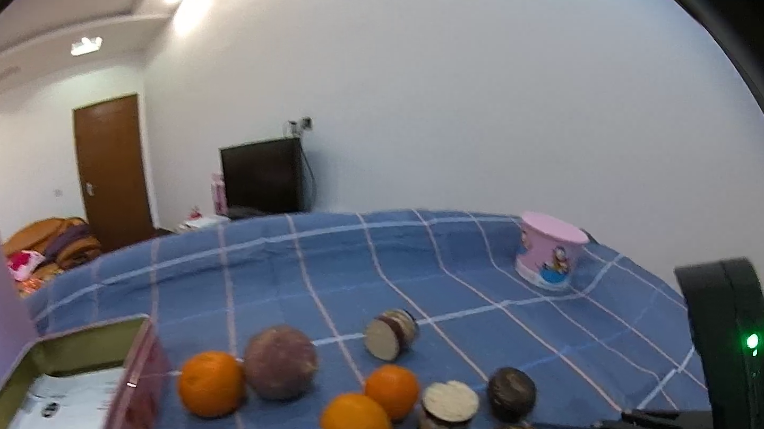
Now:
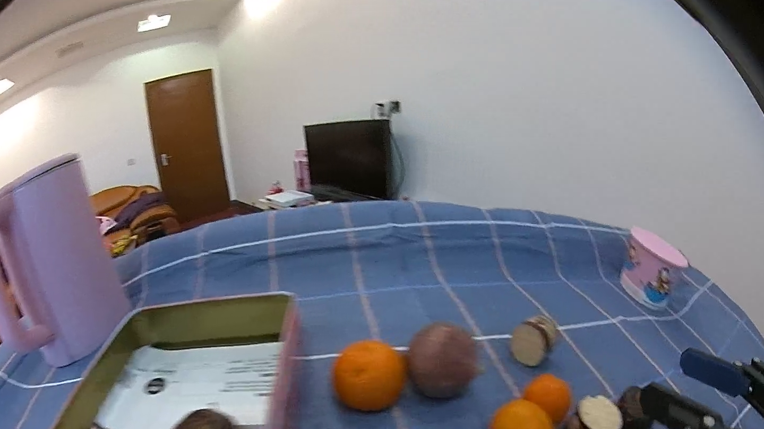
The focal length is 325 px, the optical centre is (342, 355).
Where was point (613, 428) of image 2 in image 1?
[466, 414]
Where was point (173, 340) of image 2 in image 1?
[65, 368]
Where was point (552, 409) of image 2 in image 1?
[391, 400]
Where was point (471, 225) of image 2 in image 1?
[344, 231]
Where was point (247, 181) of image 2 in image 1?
[169, 208]
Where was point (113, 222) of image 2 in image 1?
[42, 257]
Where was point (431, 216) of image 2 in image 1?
[303, 227]
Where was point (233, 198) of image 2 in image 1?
[156, 225]
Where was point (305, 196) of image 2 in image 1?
[221, 219]
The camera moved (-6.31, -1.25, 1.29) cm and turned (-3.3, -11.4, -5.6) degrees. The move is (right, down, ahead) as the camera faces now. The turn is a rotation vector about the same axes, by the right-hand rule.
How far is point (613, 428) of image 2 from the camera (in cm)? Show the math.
Same point in image 1: (466, 414)
Lens distortion: too large to triangulate
Depth: about 13.8 cm
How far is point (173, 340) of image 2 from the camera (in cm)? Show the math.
Same point in image 1: (65, 368)
Lens distortion: too large to triangulate
Depth: about 25.4 cm
